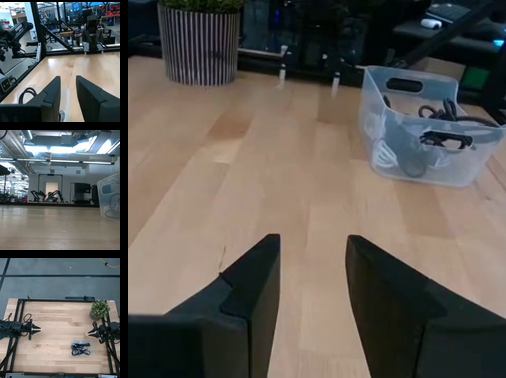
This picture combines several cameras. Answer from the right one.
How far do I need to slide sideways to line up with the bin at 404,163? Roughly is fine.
5 inches to the right
